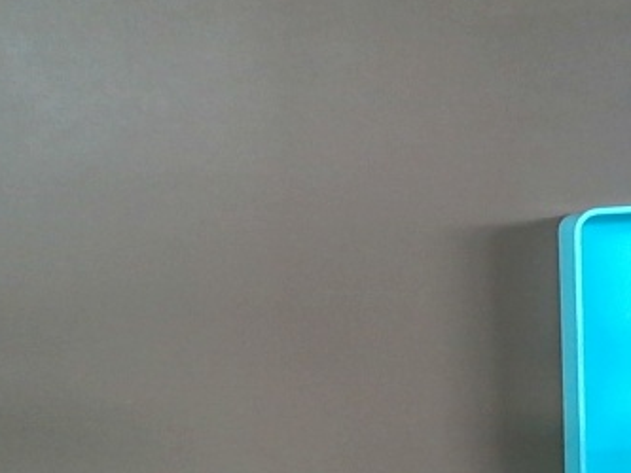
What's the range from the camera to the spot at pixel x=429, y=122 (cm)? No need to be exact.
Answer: 55 cm
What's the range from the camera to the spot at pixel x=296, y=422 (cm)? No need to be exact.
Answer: 58 cm
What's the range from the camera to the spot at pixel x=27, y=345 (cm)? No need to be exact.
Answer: 60 cm
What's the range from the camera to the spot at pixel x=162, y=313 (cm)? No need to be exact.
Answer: 58 cm
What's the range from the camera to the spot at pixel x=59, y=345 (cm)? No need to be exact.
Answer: 59 cm
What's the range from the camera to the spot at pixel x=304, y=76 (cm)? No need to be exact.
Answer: 55 cm
